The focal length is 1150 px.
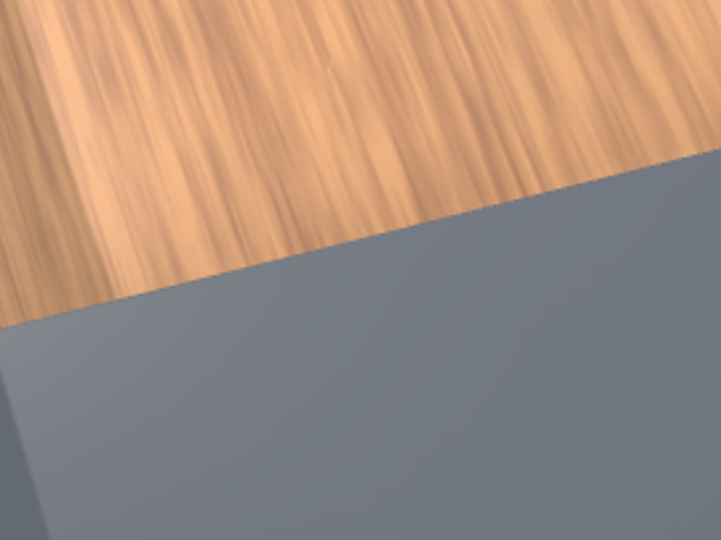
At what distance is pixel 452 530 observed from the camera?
0.28m

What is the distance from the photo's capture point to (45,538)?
30.2 cm

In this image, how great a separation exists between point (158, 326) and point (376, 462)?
0.07 metres

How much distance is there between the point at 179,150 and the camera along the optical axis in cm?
34.3

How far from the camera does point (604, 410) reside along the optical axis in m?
0.27

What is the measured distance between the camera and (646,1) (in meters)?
0.32

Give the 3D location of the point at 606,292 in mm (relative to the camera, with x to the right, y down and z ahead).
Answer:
(59, 6, 277)

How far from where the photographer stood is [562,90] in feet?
1.04

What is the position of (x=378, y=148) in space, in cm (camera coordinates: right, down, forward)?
(0.5, -3.4, 32.7)

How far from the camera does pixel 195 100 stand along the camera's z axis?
1.131 feet

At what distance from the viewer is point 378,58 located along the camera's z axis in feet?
1.09
